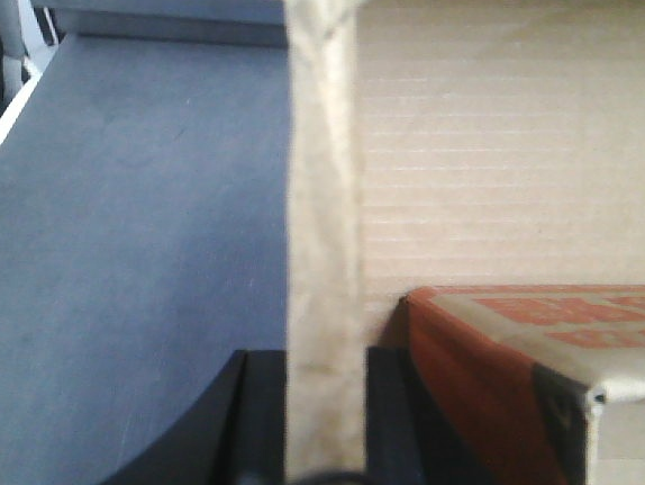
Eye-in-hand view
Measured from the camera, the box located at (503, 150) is 10 inches away.
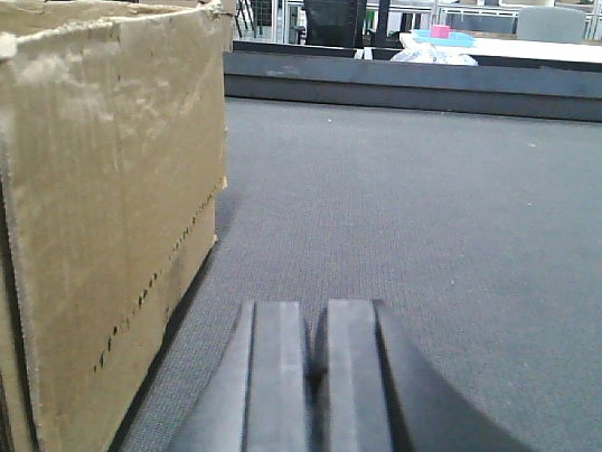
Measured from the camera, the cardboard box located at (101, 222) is 8 inches away.
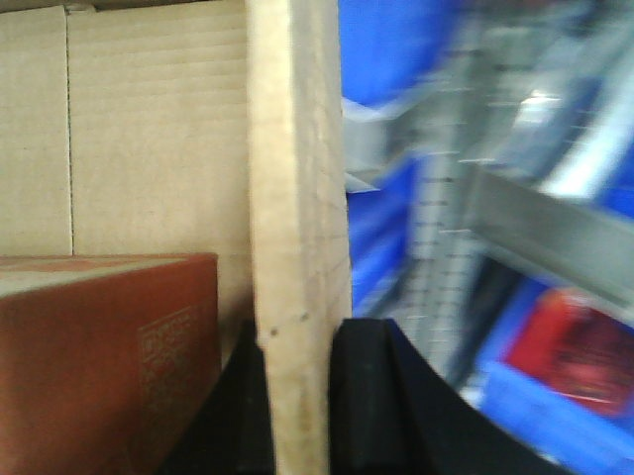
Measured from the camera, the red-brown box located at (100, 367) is 5 inches away.
